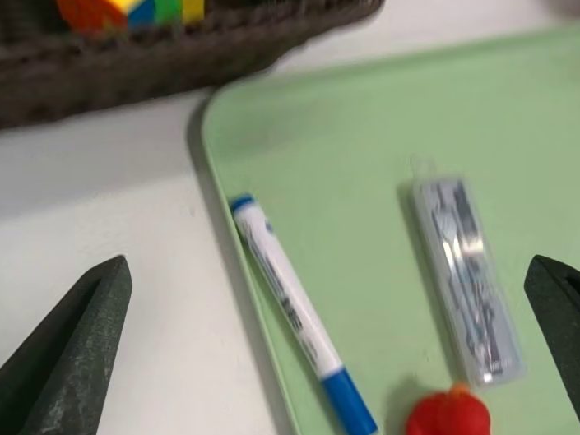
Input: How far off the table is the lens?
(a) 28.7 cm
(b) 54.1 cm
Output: a
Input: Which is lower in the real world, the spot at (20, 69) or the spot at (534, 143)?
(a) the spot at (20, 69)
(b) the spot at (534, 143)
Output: b
